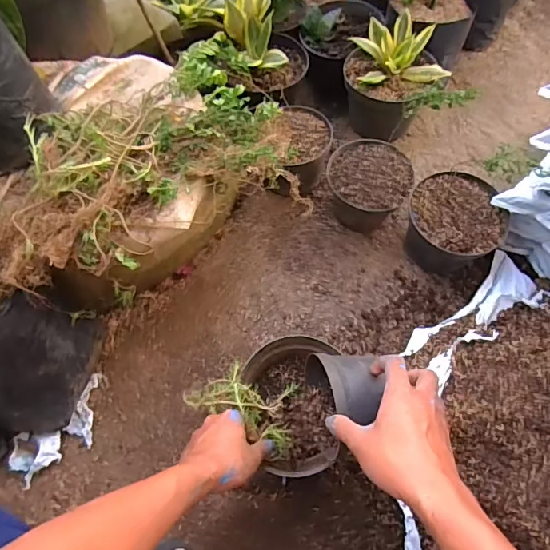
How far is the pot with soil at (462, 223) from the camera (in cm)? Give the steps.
Edge pixels: (408, 222), (508, 222)
Real size ≈ 17.3 cm
Apparent size = 508 - 408 = 100 px
Focal length ≈ 450 px
Depth = focal length * real size / apparent size = 450 * 17.3 / 100 = 77.8 cm
